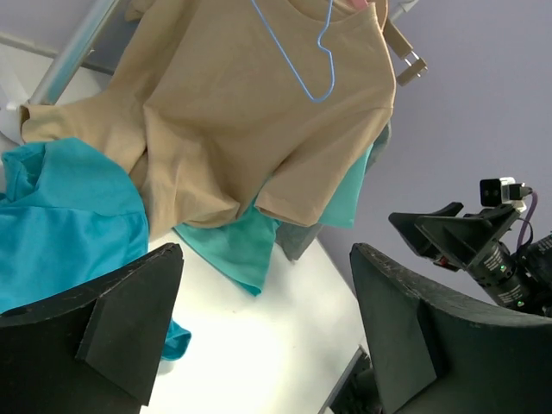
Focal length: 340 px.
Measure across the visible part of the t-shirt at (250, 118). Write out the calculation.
True size ≈ 44.8 cm
Edges: (30, 118), (389, 118)
Size in pixels = 389 − 30 = 359 px
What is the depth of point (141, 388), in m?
0.10
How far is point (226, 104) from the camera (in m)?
0.55
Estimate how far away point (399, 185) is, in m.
0.82
